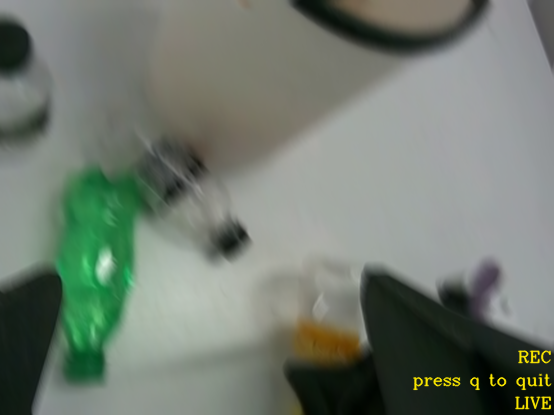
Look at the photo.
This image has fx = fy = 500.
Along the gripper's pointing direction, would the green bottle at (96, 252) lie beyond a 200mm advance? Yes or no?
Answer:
no
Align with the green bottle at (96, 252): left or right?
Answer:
left
